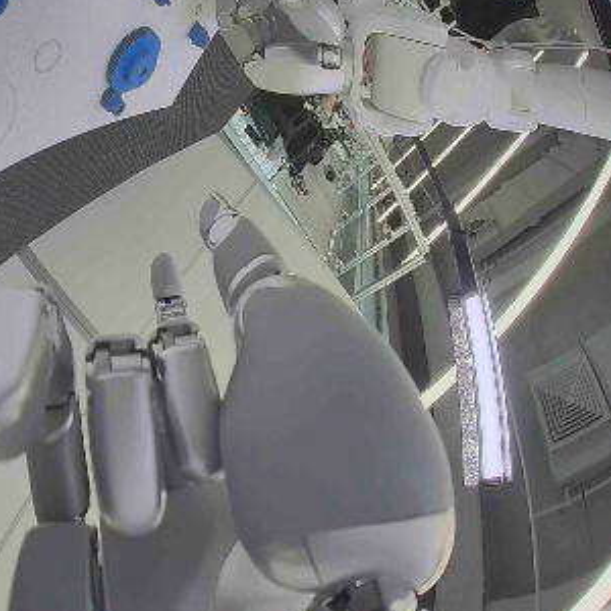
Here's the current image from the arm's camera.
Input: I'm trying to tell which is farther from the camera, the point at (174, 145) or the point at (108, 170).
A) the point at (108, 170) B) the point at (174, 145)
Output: B) the point at (174, 145)
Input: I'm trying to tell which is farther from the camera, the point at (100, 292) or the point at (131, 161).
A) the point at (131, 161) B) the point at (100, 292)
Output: B) the point at (100, 292)
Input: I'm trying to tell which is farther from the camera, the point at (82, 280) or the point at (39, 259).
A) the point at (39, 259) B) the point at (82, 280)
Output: B) the point at (82, 280)
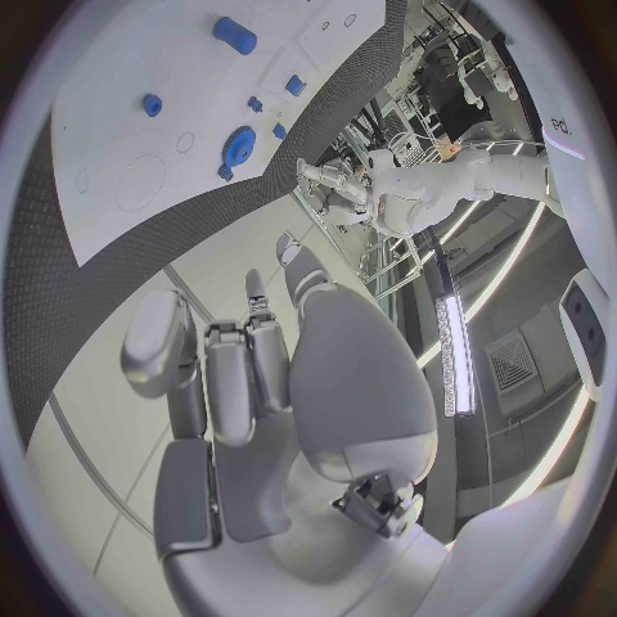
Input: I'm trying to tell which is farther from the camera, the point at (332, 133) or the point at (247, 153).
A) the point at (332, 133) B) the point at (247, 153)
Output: A) the point at (332, 133)
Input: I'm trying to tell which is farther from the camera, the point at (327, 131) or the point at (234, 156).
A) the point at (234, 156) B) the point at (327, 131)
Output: B) the point at (327, 131)
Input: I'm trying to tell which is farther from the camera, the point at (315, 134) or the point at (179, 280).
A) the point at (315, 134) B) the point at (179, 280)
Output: B) the point at (179, 280)
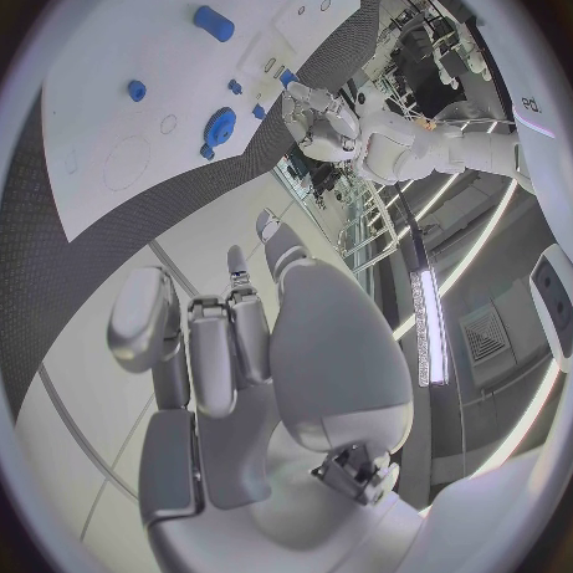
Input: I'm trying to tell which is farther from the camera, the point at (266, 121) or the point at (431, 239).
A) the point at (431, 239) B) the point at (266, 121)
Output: A) the point at (431, 239)
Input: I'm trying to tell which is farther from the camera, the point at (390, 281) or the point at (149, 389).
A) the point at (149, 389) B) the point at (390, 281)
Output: B) the point at (390, 281)
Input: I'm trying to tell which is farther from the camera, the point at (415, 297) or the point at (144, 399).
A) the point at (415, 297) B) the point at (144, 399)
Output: B) the point at (144, 399)
